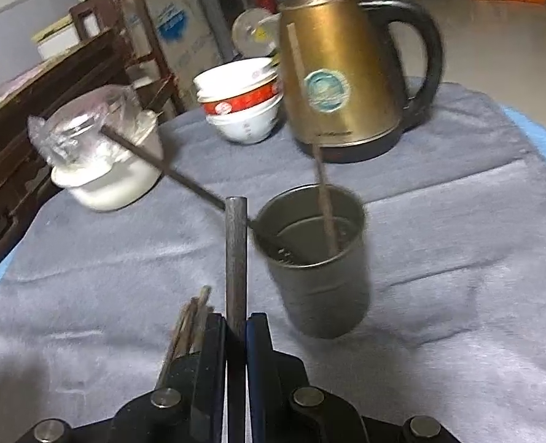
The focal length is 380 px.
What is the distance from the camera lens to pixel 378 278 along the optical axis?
0.33 metres

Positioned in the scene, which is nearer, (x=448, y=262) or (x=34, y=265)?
(x=448, y=262)

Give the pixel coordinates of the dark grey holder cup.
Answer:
(317, 283)

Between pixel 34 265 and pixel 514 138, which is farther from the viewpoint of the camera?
pixel 34 265

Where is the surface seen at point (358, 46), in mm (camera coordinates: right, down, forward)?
(99, -193, 381)

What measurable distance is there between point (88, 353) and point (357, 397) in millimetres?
270

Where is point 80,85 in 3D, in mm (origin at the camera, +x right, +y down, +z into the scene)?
(-430, -314, 740)

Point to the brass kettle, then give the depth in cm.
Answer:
(333, 80), 39.7 cm

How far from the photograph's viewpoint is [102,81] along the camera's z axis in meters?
0.81

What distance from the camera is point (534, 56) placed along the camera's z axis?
1840mm

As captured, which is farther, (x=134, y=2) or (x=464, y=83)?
(x=464, y=83)

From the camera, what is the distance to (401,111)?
0.44 m

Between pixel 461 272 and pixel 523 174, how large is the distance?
0.544 feet

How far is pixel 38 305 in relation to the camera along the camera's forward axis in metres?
0.41

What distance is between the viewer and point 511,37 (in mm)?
2094

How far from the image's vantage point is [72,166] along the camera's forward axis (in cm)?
46.1

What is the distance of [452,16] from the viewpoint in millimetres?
2594

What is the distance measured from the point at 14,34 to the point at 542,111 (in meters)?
2.71

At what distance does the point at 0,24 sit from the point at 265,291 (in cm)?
204.3
